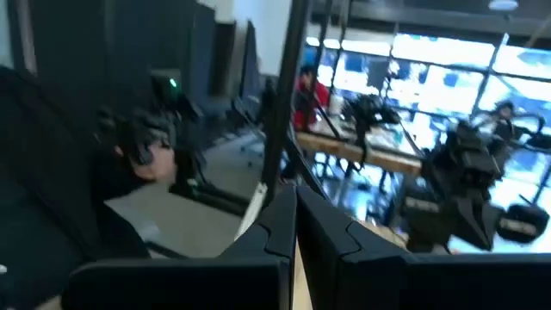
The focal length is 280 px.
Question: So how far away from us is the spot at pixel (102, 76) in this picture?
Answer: 215.0 cm

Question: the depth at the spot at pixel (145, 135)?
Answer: 62.8 cm

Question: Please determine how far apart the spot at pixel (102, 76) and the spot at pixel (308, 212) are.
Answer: 253.6 cm

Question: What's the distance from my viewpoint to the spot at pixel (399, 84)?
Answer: 401.0 cm

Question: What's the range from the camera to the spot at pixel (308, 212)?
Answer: 8.3 cm

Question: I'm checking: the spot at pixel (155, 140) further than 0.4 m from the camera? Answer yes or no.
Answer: Yes

